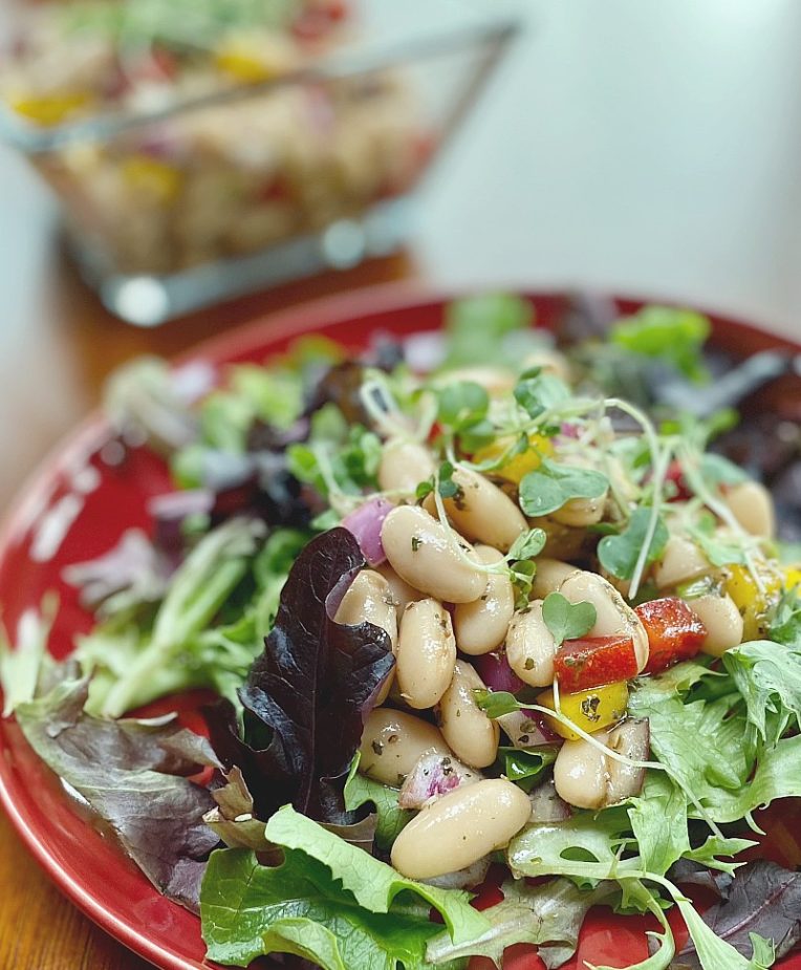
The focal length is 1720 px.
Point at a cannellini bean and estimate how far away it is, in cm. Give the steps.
Pixel: (460, 828)
Edges: (393, 865), (524, 794)
Size in the image = √((524 - 393)² + (865 - 794)²) = 149 px
True size ≈ 2.0 cm
Depth = focal length × true size / size in the image = 1720 × 2.0 / 149 = 23.1 cm
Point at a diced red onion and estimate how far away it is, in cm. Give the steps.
Pixel: (434, 779)
Edges: (398, 795), (466, 764)
Size in the image = √((466 - 398)² + (795 - 764)²) = 75 px
True size ≈ 1.0 cm
Depth = focal length × true size / size in the image = 1720 × 1.0 / 75 = 22.9 cm
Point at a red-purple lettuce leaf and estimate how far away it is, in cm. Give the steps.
Pixel: (307, 690)
Edges: (265, 818), (343, 529)
Size in the image = √((343 - 265)² + (818 - 529)²) = 299 px
True size ≈ 4.1 cm
Depth = focal length × true size / size in the image = 1720 × 4.1 / 299 = 23.6 cm
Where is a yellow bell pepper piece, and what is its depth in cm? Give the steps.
Pixel: (587, 708)
Edges: (545, 717), (628, 699)
Size in the image = √((628 - 545)² + (717 - 699)²) = 85 px
True size ≈ 1.1 cm
Depth = focal length × true size / size in the image = 1720 × 1.1 / 85 = 22.3 cm
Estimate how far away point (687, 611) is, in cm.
24.3
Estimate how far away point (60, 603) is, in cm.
29.4
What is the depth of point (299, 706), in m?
0.24
